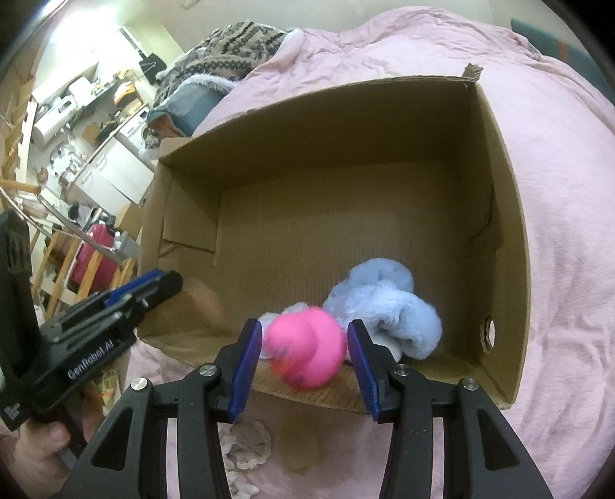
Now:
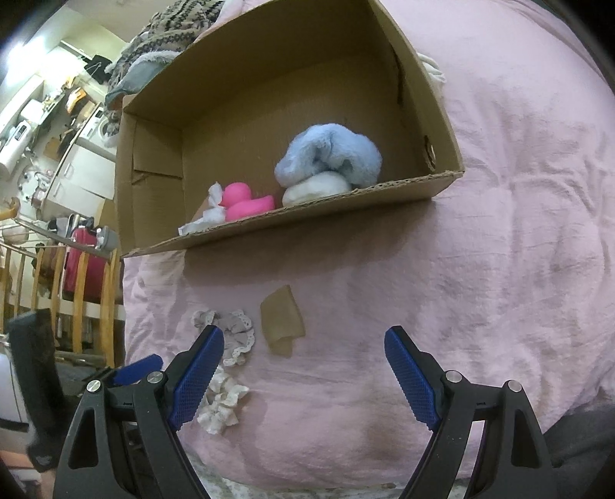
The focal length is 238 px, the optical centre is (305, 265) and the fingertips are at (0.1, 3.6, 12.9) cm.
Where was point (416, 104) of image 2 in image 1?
[499, 279]
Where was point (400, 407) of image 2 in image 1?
out of view
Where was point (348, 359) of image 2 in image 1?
[354, 489]
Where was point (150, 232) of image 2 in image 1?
[171, 317]
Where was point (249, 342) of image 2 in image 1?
[265, 454]
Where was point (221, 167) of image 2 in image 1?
[260, 258]
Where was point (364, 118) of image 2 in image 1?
[429, 248]
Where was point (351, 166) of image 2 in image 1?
[412, 344]
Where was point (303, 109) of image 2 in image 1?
[365, 218]
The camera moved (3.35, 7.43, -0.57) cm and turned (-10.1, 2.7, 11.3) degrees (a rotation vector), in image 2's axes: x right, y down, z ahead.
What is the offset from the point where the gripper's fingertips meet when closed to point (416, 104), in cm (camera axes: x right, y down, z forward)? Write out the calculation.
In image 1: (499, 279)
Lens distortion: too large to triangulate
Depth ≈ 11.3 cm
Right of the camera ≈ 7.1 cm
Down from the camera ≈ -10.3 cm
From the fingertips = (right, down, depth) - fingertips = (7.1, -10.3, 11.3) - (0.1, 3.6, 12.9) = (7.0, -13.9, -1.6) cm
If I closed now, would that point be between the fingertips? no
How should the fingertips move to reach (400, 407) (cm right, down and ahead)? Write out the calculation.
In image 1: out of view, so can't triangulate
Depth ≈ 11.9 cm
Right of the camera ≈ 5.9 cm
Down from the camera ≈ 8.8 cm
From the fingertips = (right, down, depth) - fingertips = (5.9, 8.8, 11.9) - (0.1, 3.6, 12.9) = (5.8, 5.2, -1.0) cm
If I closed now, would that point be between the fingertips? no
